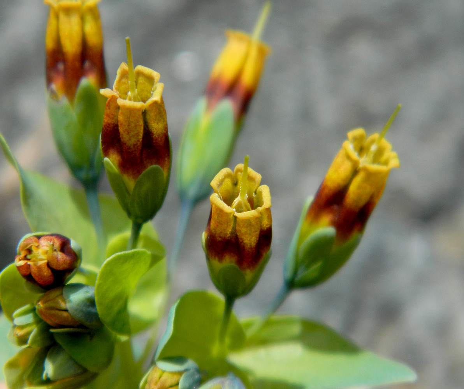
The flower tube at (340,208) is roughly 0.005m across.
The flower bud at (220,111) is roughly 0.005m across.
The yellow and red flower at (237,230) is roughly 0.005m across.
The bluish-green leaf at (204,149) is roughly 0.005m across.
